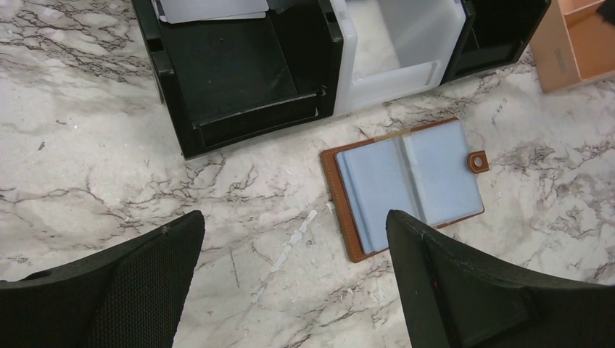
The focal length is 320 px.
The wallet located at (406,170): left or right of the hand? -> Right.
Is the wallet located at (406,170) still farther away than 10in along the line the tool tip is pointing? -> No.
